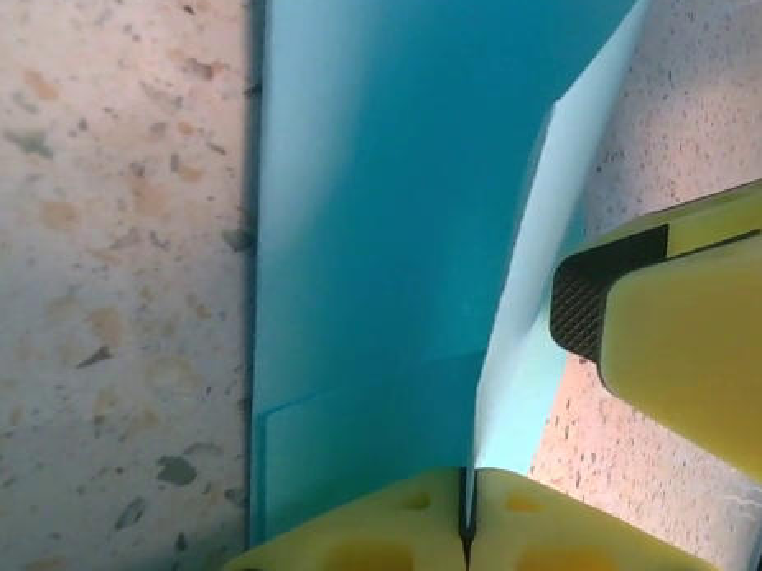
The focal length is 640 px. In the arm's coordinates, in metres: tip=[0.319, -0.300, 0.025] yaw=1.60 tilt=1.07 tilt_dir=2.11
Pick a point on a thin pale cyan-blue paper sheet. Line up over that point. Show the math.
Thin pale cyan-blue paper sheet: at (440, 4)
Where the gripper would land: (397, 483)
Error right in the image ~ 0.008 m
Error up in the image ~ 0.077 m
Image right, in the arm's axes = (cos(yaw), sin(yaw)) = (cos(1.60), sin(1.60)) = (-0.029, 1.000)
Image up, in the arm's axes = (-sin(yaw), cos(yaw)) = (-1.000, -0.029)
Move = error right * image right + error up * image up = 0.008 * (-0.029, 1.000) + 0.077 * (-1.000, -0.029) = (-0.077, 0.006) m
Goal = tip + move = (0.319, -0.300) + (-0.077, 0.006) = (0.242, -0.294) m
Distance to move = sqrt((-0.077)**2 + 0.006**2) = 0.077 m
Already lined up (within 0.02 m)? 0.077 >= 0.02, so no
